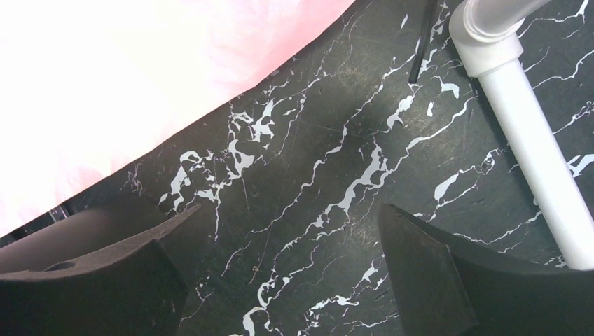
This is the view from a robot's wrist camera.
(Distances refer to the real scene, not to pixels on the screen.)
Query: Determine the distance from point column 280, row 208 to point column 294, row 233. Reply in plain English.
Result: Roughly 1.0 inches.
Query: Is point column 199, row 241 nearer the camera than point column 294, row 233, or is it the reverse? Reply in plain English.
Result: Pretty sure it's point column 199, row 241.
Query: So how far away from us is point column 244, row 191 in this picture? Reply in plain English.
Result: It's about 11.2 inches away.
Query: which one closer to camera, point column 280, row 208 or point column 526, row 107? Reply in plain English.
Result: Point column 526, row 107 is nearer.
Query: depth from camera for point column 279, row 255
Reply in plain English.
Result: It's 11.4 inches away.
Query: Please tell me the depth of point column 499, row 76 as seen from the camera. Reply in plain English.
Result: That's 7.8 inches.
